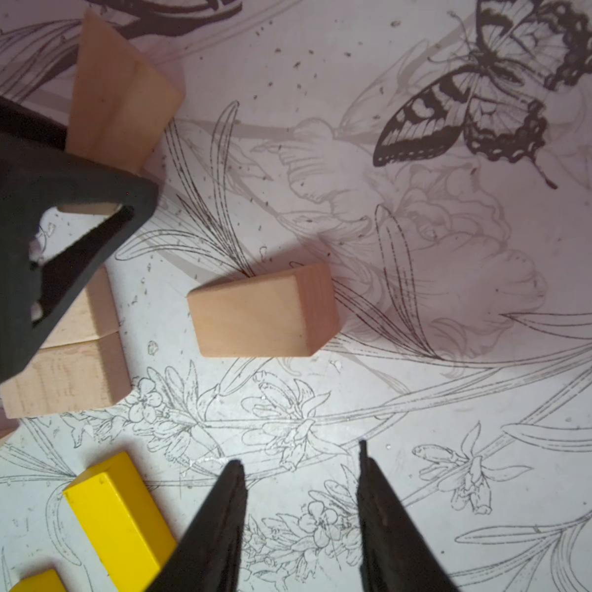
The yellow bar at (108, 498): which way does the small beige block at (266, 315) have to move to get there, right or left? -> Left
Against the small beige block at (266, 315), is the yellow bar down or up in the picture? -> Down
